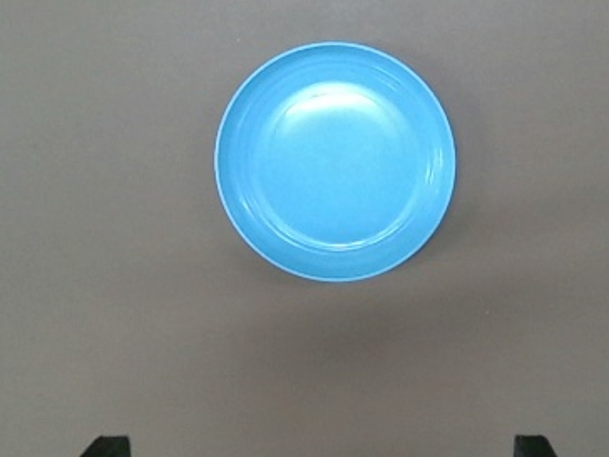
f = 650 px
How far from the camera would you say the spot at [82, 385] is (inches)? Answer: 24.4
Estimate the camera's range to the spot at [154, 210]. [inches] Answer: 22.7
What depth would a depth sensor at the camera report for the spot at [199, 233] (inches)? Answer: 22.7
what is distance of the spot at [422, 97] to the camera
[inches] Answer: 20.3
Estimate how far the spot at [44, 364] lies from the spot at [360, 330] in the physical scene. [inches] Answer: 11.4
